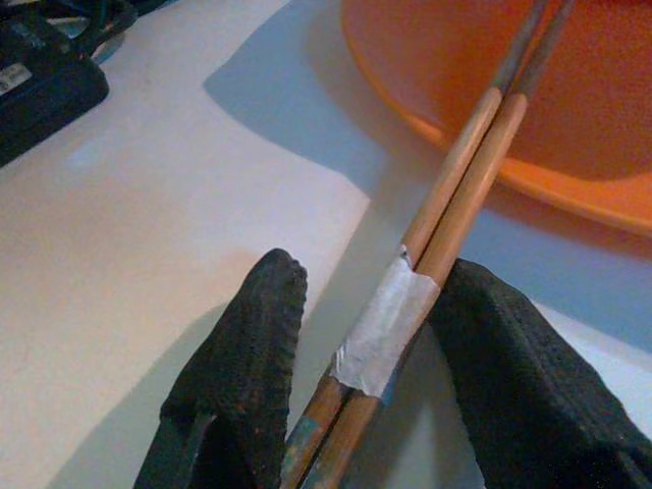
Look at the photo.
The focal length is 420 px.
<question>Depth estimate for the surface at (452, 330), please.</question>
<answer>8.6 cm</answer>
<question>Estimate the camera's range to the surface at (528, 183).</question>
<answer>9.5 cm</answer>
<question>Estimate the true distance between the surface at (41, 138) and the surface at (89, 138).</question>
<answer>2.3 cm</answer>
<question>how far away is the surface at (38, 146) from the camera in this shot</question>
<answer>17.5 cm</answer>
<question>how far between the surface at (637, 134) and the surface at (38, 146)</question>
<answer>22.0 cm</answer>
